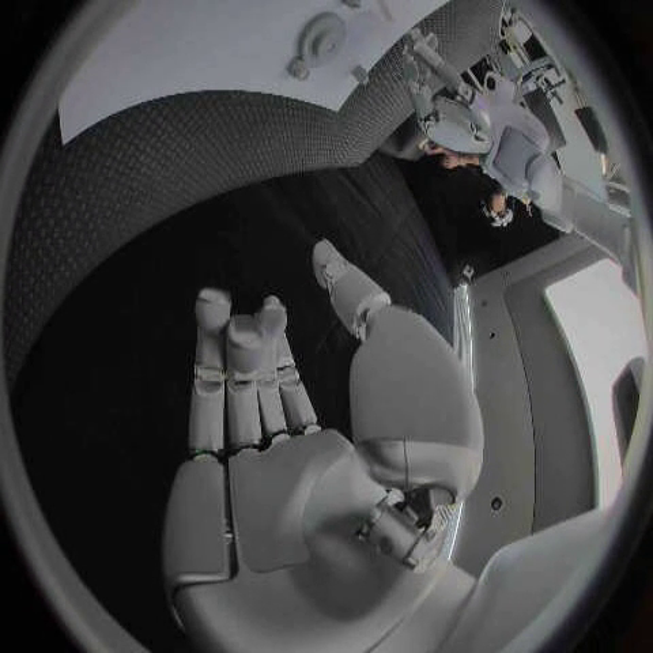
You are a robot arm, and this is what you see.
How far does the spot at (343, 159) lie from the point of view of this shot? 0.509 metres
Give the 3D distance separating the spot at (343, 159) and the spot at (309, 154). 0.225 metres
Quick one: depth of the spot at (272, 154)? 0.266 metres
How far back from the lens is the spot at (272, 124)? 0.202 metres
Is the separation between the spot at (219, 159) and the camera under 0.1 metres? no
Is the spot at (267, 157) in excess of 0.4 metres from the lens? no
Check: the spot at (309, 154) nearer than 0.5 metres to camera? yes
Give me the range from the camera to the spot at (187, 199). 0.195 metres
